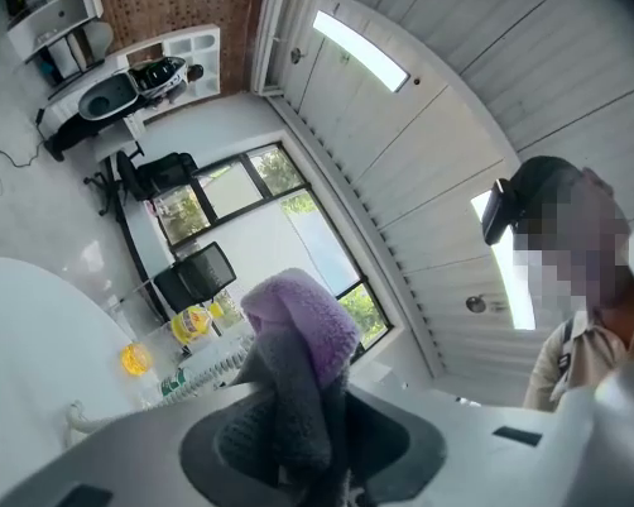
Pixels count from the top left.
(1) Can you tell how far pixel (369, 249) is from the camera? Answer in metres. Answer in a sentence.
Solution: Seen from the camera, pixel (369, 249) lies at a depth of 2.79 meters.
(2) Find the depth of pixel (345, 134). Answer in metres. Answer in a sentence.
Solution: The estimated depth of pixel (345, 134) from the camera is 2.41 meters.
(3) Depth of pixel (312, 242) from the viewer? Answer in metres. Answer in a sentence.
Solution: From the lens, pixel (312, 242) is about 2.90 meters away.
(4) Pixel (345, 134) and pixel (312, 242): distance? Answer in metres. Answer in a sentence.
Solution: From pixel (345, 134) to pixel (312, 242) it is 1.58 meters.
(5) Find the distance between pixel (369, 249) and pixel (244, 218). Answer in metres. Answer in a sentence.
Solution: Between pixel (369, 249) and pixel (244, 218), the distance is 1.86 meters.
(6) What's the camera depth reading for pixel (244, 218)? Answer in metres. Answer in a sentence.
Solution: Measured from the camera, pixel (244, 218) is 2.62 meters away.
(7) In this picture, how far from the camera is pixel (409, 312)? Answer in metres. Answer in a sentence.
Solution: Looking through the camera, pixel (409, 312) is about 2.67 meters away.
